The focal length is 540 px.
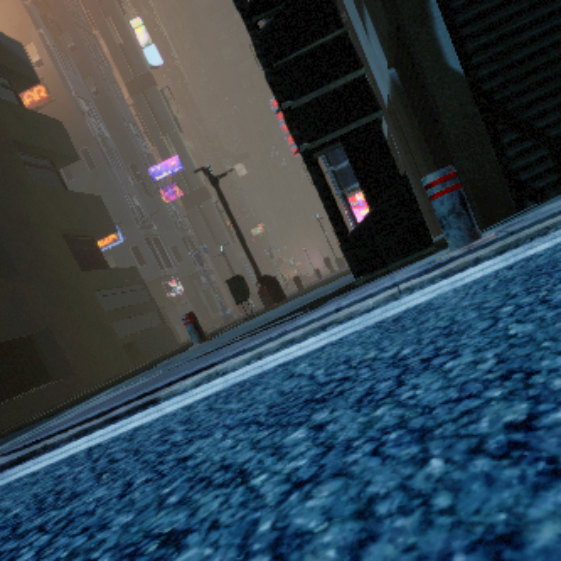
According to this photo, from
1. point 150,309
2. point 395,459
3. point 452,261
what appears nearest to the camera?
point 395,459

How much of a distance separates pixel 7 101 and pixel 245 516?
2224cm

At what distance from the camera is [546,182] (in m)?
5.36

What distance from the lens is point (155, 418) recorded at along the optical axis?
102 inches

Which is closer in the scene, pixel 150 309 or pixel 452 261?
pixel 452 261

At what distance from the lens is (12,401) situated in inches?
542

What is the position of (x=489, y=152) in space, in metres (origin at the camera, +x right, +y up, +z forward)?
(2.14, 1.27, 5.37)

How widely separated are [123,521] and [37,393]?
14.8m

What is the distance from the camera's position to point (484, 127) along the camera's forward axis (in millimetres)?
5367

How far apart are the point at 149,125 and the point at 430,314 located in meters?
46.0

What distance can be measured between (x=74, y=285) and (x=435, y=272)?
16974mm

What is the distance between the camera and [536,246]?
242 cm

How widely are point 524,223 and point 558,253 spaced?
66.5 inches

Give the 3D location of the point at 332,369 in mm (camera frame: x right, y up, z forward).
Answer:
(178, -298, 1732)

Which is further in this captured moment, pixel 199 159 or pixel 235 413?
pixel 199 159

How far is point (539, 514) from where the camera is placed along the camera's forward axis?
1.51ft

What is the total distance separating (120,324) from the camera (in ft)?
65.9

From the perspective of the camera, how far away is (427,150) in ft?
26.3

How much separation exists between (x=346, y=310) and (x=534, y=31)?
3.89 m

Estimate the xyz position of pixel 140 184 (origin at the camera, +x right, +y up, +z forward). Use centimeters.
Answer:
(-905, 617, 4053)

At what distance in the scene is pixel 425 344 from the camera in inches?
57.2

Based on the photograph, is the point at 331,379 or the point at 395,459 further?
the point at 331,379

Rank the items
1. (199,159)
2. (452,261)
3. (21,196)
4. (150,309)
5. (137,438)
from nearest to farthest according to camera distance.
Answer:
(137,438) < (452,261) < (21,196) < (150,309) < (199,159)
